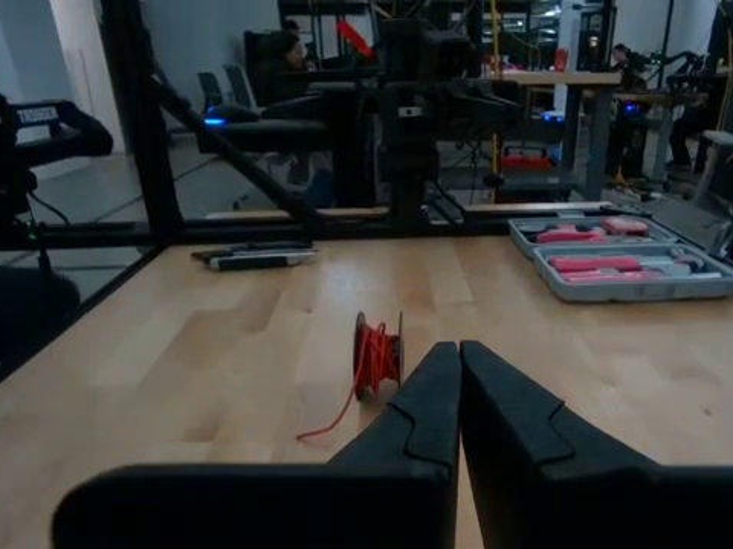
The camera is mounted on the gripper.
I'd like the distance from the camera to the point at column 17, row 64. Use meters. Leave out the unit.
4.375
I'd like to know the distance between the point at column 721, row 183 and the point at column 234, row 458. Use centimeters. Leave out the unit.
268.9
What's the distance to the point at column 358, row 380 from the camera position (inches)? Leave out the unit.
14.8
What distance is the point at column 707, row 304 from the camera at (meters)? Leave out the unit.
0.488
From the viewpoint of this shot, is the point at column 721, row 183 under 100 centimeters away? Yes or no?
No
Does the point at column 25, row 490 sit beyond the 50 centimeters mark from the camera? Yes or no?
No
